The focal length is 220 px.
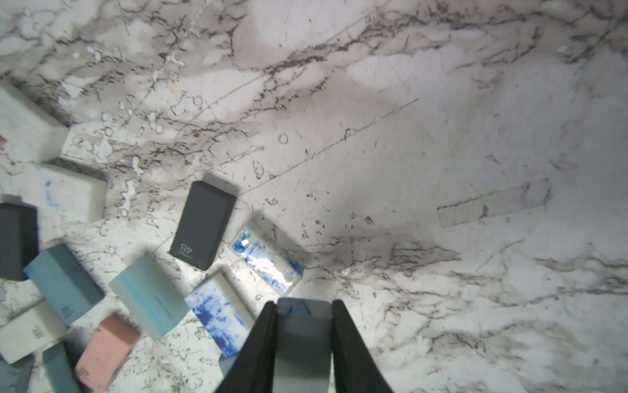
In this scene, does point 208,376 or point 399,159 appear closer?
point 399,159

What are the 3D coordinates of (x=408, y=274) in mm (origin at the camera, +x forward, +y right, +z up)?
(130, 61, -46)

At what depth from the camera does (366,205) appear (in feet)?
0.42

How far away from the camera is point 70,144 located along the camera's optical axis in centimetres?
13.7

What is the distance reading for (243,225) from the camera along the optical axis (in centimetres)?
13.5

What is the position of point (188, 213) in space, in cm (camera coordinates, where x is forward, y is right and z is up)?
(12.7, -6.8, -1.2)

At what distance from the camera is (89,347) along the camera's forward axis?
0.14 meters

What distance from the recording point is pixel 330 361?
83mm

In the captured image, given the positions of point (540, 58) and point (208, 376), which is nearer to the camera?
point (540, 58)

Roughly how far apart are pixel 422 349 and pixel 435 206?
0.276 ft

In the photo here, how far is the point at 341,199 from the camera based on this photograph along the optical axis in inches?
5.04

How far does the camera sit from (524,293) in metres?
0.13

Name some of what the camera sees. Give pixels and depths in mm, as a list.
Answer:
- marble table (442, 136): 119 mm
- grey-blue eraser (303, 339): 82 mm

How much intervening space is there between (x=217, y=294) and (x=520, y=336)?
181 mm

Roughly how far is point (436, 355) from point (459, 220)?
8.0 centimetres

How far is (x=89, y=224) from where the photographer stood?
143mm

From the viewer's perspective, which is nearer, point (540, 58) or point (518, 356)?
point (540, 58)

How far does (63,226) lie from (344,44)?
20.5 centimetres
